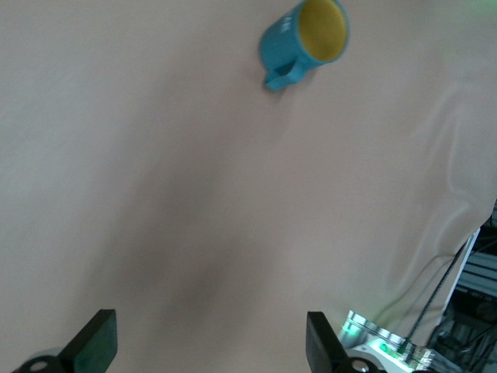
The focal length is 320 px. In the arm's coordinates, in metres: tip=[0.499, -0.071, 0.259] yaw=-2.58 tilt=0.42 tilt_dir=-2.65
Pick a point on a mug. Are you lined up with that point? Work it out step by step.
Mug: pixel (287, 55)
Going straight down, the gripper lands at: (140, 223)
Error right in the picture ≈ 0.182 m
Error up in the picture ≈ 0.208 m
Picture right, in the arm's axes = (cos(yaw), sin(yaw)) = (cos(-2.58), sin(-2.58)) = (-0.846, -0.533)
Picture up, in the arm's axes = (-sin(yaw), cos(yaw)) = (0.533, -0.846)
Move = error right × picture right + error up × picture up = 0.182 × (-0.846, -0.533) + 0.208 × (0.533, -0.846) = (-0.043, -0.273) m
Goal = tip + move = (0.499, -0.071) + (-0.043, -0.273) = (0.456, -0.344) m
Length of the move = √((-0.043)² + (-0.273)²) = 0.276 m
Lined up (within 0.02 m)? 0.276 ≥ 0.02, so no
